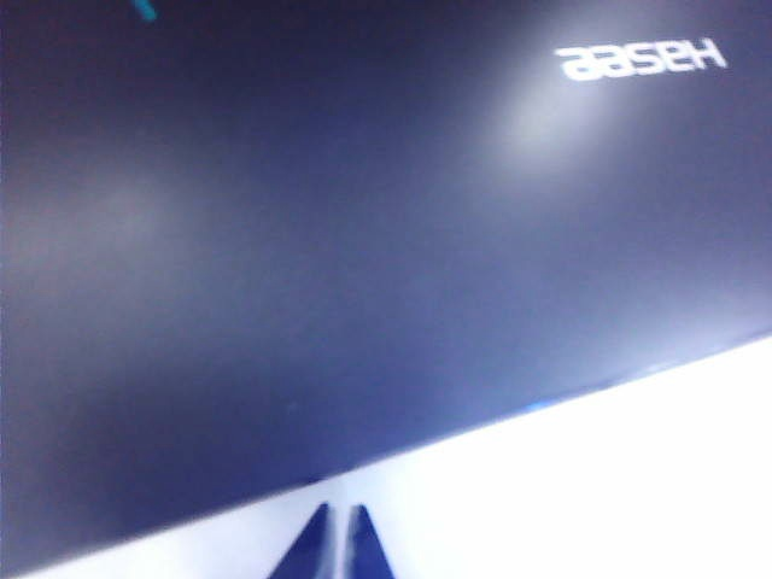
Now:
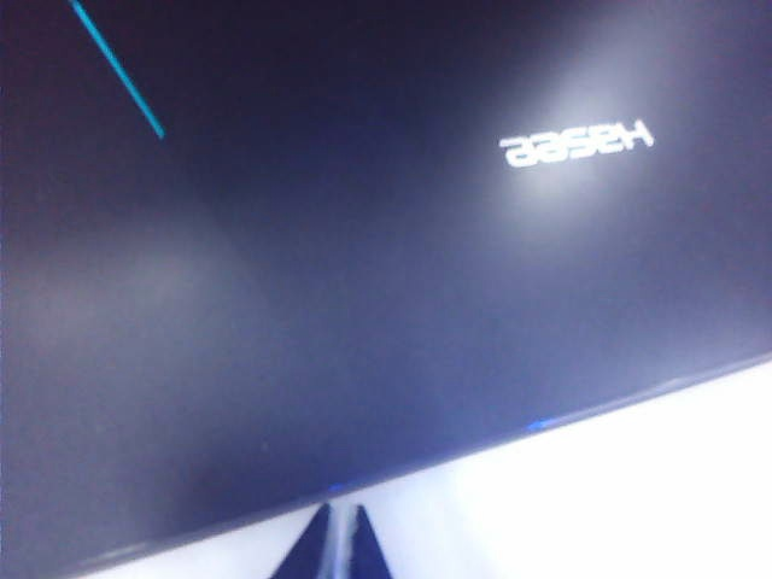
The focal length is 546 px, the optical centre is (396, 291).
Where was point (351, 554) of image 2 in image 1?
on the gripper
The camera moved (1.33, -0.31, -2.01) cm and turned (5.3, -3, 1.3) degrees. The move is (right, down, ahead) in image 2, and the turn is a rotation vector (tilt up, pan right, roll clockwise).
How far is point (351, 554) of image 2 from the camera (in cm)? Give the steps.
In image 1: it moves with the camera, so can't triangulate
Depth by eye ~ 8.2 cm
